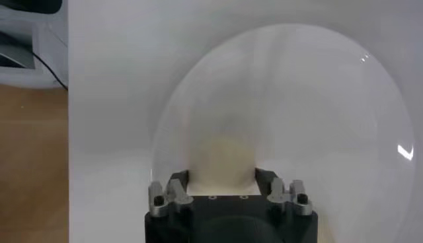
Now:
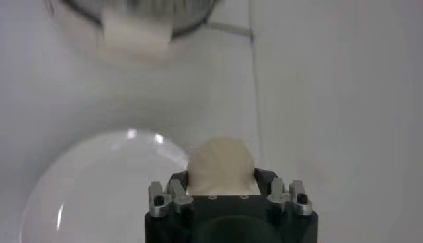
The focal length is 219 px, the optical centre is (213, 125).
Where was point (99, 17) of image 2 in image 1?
out of view
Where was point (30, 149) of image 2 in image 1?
[162, 45]
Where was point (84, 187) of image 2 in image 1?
[232, 117]
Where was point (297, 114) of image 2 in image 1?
out of view
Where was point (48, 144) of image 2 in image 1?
[186, 41]
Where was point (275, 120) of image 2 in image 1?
out of view
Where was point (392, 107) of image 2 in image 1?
out of view
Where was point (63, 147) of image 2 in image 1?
[206, 49]
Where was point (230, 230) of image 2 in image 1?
on the gripper
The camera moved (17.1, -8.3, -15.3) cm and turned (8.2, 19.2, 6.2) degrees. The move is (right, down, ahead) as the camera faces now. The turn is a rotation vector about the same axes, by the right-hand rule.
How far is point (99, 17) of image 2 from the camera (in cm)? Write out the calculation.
Same point in image 1: out of view, so can't triangulate
Depth by eye ≈ 27.1 cm
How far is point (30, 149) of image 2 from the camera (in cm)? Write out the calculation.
Same point in image 1: (162, 45)
Lens distortion: small
With the camera's turn undone = (162, 45) rotated by (-8.2, -19.2, -6.2) degrees = (71, 81)
Disparity in y = 81 - 149 = -68 px
Pixels from centre = 81 - 125 = -44 px
Depth = (focal length · move down - pixels from centre · move ahead) / disparity = (219 · (-8.3) - (-44) · (-15.3)) / (-68) = (-1817.7 - 673.2) / (-68) = -2490.9 / (-68) = 36.6 cm
